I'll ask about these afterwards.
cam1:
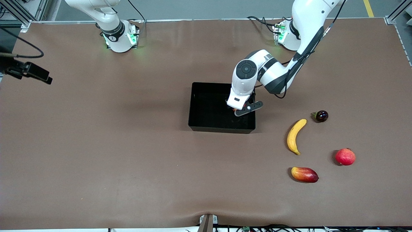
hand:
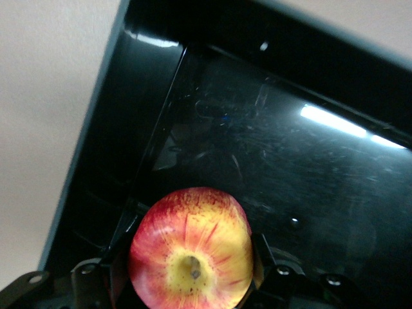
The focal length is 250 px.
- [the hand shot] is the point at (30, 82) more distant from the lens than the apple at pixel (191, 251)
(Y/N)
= Y
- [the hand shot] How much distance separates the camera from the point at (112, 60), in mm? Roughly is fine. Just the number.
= 118
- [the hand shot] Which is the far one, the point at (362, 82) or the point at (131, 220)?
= point at (131, 220)
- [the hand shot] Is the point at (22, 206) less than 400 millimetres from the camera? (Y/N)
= Y
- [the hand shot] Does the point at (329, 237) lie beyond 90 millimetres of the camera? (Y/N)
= Y
